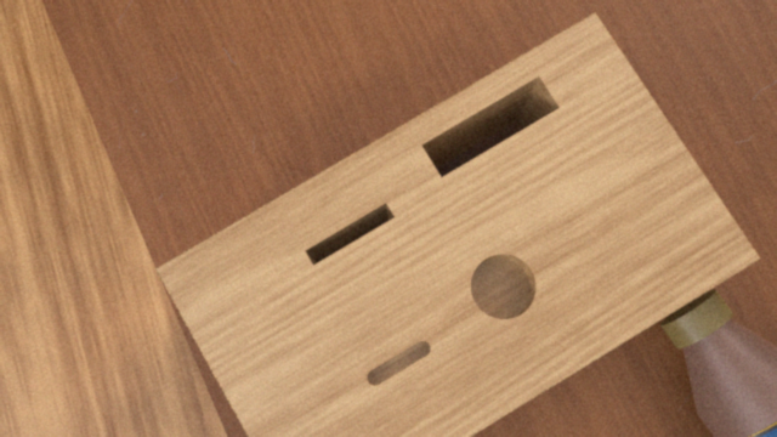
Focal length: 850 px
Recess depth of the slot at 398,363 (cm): 0.7
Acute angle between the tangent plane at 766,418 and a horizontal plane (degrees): 18
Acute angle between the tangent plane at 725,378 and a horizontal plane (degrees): 38
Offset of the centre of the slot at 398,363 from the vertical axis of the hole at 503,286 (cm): 5.4
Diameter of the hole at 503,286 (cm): 2.7
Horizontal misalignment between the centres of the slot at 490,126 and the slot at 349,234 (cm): 7.6
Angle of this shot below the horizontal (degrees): 81
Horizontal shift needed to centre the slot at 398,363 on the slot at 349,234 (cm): 5.7
